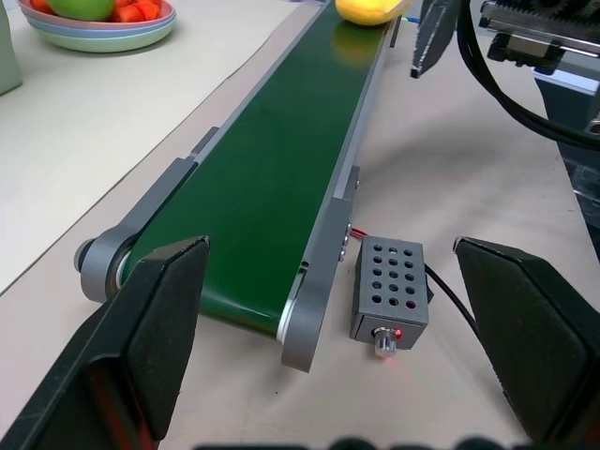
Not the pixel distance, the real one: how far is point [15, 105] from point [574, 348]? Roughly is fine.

0.48 m

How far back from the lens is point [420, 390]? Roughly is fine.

0.20 m

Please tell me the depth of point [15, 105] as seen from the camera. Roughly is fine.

0.37 m

